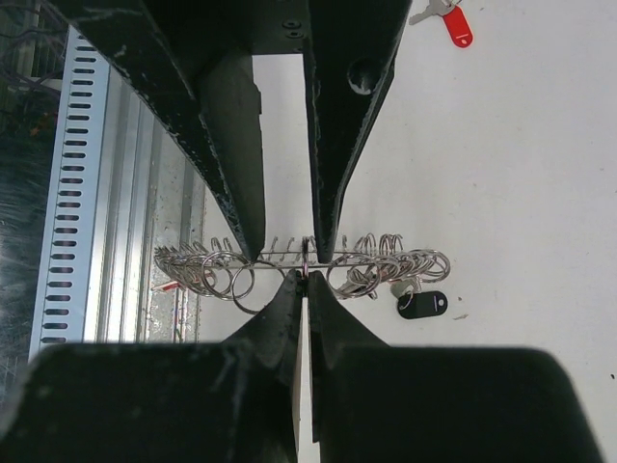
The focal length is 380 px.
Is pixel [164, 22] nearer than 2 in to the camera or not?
no
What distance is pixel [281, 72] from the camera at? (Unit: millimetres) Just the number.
352
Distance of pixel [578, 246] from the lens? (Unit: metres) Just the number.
0.367
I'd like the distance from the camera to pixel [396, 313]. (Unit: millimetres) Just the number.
333
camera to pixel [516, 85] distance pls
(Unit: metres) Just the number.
0.385
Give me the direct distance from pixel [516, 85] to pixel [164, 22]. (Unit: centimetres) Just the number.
40.9
